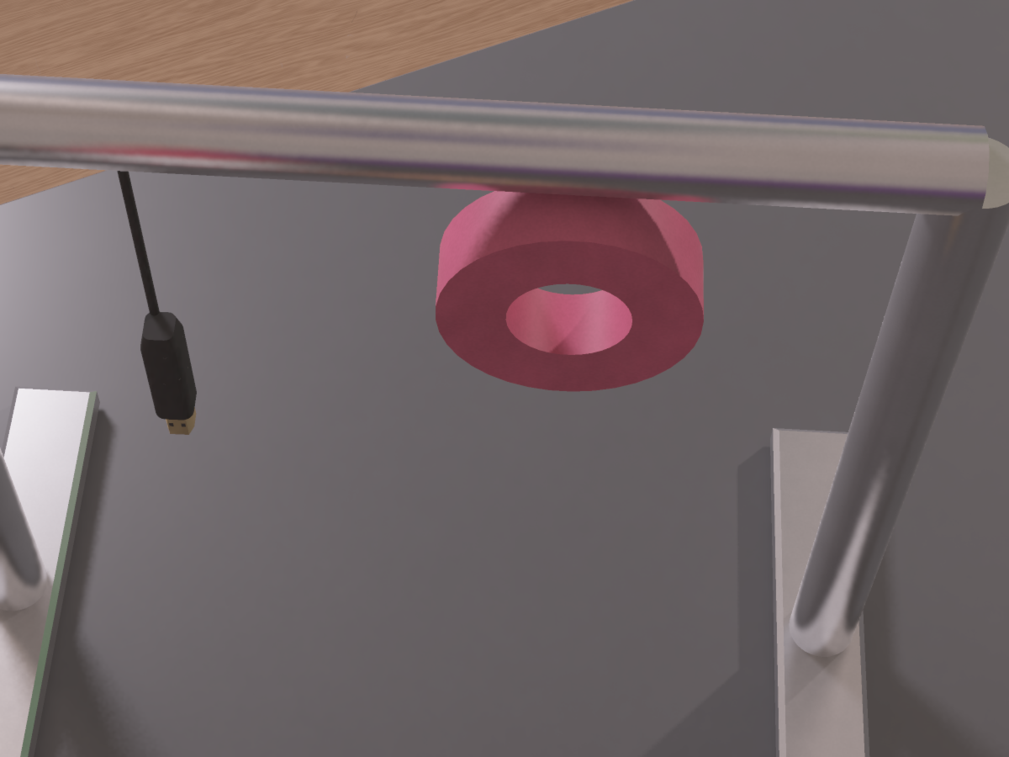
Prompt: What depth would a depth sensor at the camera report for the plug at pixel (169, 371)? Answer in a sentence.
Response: The z-distance from the camera to the plug at pixel (169, 371) is 22.2 inches.

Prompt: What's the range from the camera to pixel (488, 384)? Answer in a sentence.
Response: The estimated depth of pixel (488, 384) from the camera is 30.2 inches.

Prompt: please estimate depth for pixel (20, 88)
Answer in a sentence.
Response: Along the camera's viewing axis, pixel (20, 88) is 19.0 inches out.

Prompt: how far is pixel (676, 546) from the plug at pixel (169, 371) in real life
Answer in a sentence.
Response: distance from the plug at pixel (169, 371) to pixel (676, 546) is roughly 9.3 inches

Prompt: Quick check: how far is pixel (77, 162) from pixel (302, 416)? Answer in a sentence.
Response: As the crow flies, pixel (77, 162) to pixel (302, 416) is 11.0 inches.

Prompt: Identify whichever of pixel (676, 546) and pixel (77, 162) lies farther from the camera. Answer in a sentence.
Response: In terms of distance to the camera, between pixel (676, 546) and pixel (77, 162) the larger belongs to pixel (676, 546).

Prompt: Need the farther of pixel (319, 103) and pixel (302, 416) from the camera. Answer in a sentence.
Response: For pixel (319, 103) versus pixel (302, 416), the deeper object is pixel (302, 416).

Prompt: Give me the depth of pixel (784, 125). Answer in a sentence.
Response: Along the camera's viewing axis, pixel (784, 125) is 19.0 inches out.

